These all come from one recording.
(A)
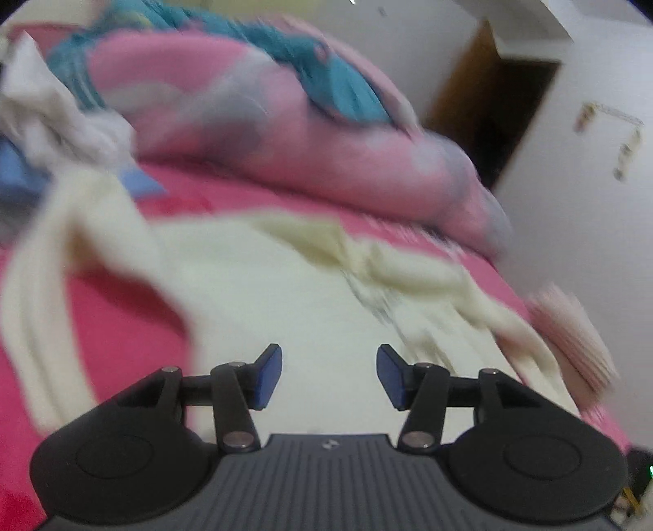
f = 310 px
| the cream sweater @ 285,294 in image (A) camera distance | 0.326 meters |
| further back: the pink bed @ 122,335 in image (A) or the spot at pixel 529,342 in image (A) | The spot at pixel 529,342 in image (A) |
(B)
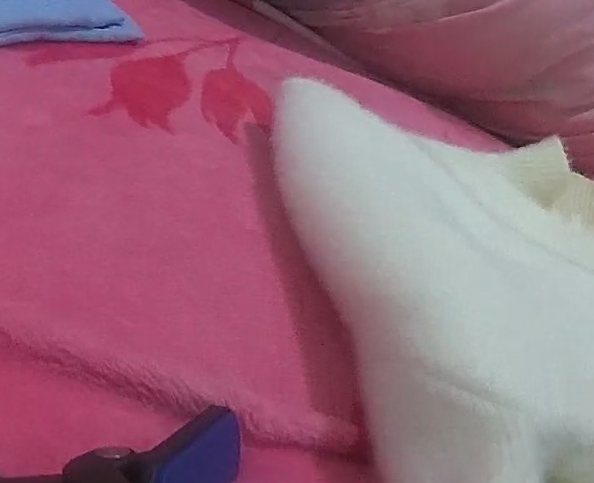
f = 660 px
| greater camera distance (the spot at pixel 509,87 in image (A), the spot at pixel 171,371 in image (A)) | The spot at pixel 509,87 in image (A) |
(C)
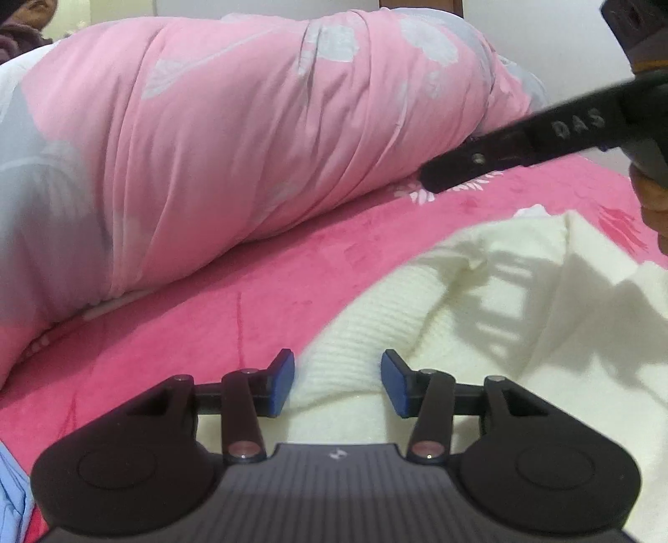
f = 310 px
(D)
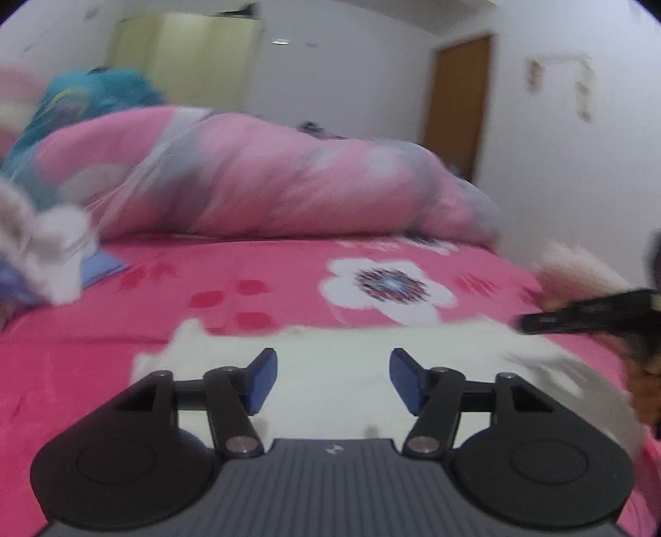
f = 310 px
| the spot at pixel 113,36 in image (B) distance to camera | 0.283 meters |
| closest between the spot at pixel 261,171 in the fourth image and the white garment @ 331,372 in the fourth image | The white garment @ 331,372 in the fourth image |
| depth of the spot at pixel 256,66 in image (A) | 0.448 meters |
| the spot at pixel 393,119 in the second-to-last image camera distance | 0.261 meters |
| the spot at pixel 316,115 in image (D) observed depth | 2.218 meters |
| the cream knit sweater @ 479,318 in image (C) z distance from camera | 0.172 meters |
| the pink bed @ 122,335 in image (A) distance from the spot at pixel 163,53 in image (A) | 0.473 meters |
